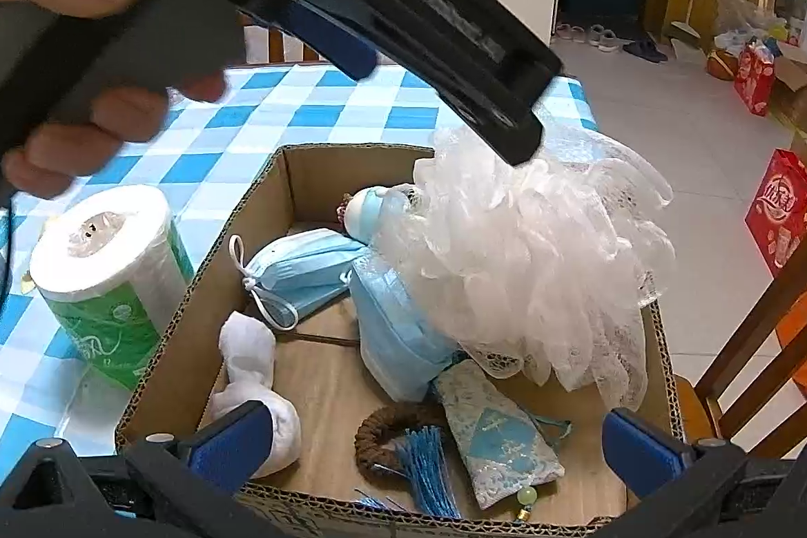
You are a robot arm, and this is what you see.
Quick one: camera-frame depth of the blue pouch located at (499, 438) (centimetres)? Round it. Looks like 24 centimetres.
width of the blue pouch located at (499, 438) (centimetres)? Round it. Around 4 centimetres, I'd say.
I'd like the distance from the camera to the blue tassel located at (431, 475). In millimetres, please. Estimated at 239 millimetres.
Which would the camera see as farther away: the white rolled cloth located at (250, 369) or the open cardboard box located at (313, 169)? Looks like the open cardboard box.
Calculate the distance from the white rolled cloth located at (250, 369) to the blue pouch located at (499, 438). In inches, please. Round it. About 5 inches apart.
